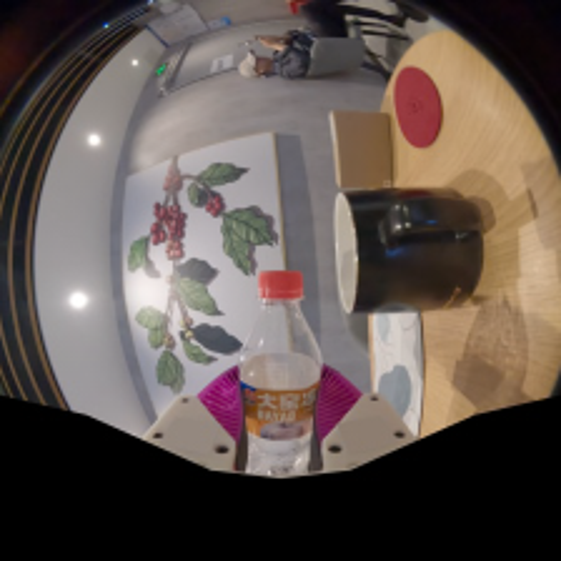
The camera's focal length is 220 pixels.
how far between pixel [179, 389] and pixel [324, 246]
I need it in centimetres. No need to be exact. Spell it out.
one hundred thirty-seven centimetres
Looking at this photo, what's the depth of pixel [169, 261] (centimetres)? No need to be exact. Spell it out.
one hundred twenty-five centimetres
Could you estimate how far pixel [179, 389] is from the camera (centimetres)? No need to be exact. Spell it out.
one hundred twenty-nine centimetres
Does pixel [189, 294] sit beyond the 80 centimetres mark from the camera?
yes
how far pixel [128, 371] from pixel [336, 98]
I need it in centimetres. No need to be exact. Spell it out.
two hundred sixty-five centimetres
